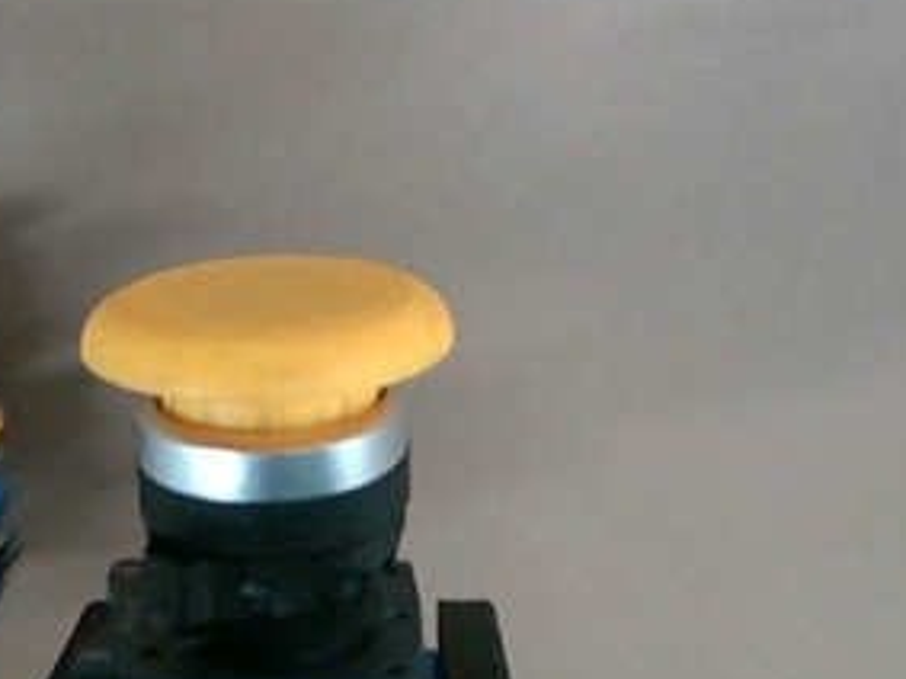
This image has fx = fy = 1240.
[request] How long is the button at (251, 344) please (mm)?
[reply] 39
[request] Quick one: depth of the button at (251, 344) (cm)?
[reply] 12.6
